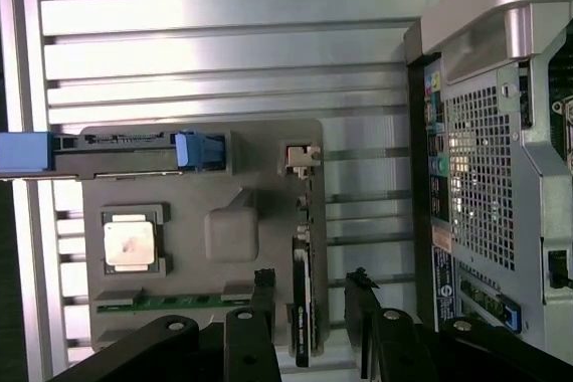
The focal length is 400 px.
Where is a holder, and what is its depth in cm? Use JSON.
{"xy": [235, 227], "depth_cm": 21.9}
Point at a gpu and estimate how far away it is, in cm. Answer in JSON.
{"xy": [303, 305], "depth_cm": 28.7}
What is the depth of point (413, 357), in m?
0.09
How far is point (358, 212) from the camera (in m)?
0.37
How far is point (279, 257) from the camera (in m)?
0.36
